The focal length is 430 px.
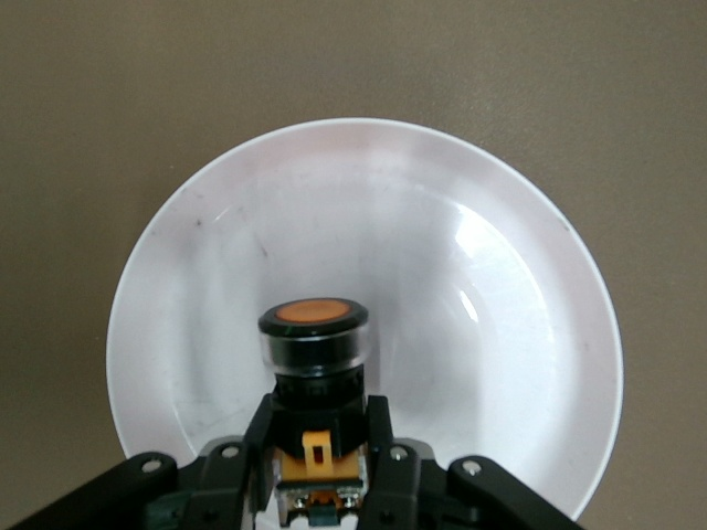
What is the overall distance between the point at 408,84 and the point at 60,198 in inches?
5.81

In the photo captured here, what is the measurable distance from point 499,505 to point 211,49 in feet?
0.577

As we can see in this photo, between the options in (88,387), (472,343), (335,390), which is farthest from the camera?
(88,387)

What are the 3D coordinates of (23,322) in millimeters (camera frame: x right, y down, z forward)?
(-143, 24, 183)

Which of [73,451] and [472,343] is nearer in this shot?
[472,343]

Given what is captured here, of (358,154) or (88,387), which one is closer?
(358,154)

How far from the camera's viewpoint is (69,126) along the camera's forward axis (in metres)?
0.171

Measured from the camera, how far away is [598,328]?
0.483 ft

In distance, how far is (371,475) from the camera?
123mm

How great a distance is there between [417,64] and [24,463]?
0.238 m

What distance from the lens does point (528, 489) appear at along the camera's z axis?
3.98 inches

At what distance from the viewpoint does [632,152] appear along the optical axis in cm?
15.3

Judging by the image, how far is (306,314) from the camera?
14.2 centimetres

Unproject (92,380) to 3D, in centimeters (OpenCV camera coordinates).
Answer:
(-11.4, 4.9, 18.3)

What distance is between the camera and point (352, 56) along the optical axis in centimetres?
15.8

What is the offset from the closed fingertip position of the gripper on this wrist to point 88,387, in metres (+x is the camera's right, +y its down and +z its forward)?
(-0.105, -0.008, 0.019)

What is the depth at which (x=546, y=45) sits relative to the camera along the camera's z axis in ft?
0.497

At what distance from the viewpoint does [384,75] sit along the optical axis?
158 millimetres

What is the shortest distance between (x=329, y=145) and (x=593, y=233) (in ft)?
0.335

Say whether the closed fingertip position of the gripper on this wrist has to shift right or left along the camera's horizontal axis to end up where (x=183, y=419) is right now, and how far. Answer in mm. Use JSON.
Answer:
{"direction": "left", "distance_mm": 59}

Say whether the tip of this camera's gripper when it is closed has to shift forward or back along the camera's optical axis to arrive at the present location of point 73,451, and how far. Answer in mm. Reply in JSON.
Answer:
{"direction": "forward", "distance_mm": 23}

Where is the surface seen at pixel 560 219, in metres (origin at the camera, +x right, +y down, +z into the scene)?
(0.067, -0.016, 0.140)

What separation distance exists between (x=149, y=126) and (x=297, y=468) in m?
0.139

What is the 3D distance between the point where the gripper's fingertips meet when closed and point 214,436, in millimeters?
49

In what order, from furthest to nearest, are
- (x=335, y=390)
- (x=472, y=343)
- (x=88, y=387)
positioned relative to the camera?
(x=88, y=387) → (x=472, y=343) → (x=335, y=390)

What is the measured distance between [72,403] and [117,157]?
4.27 inches
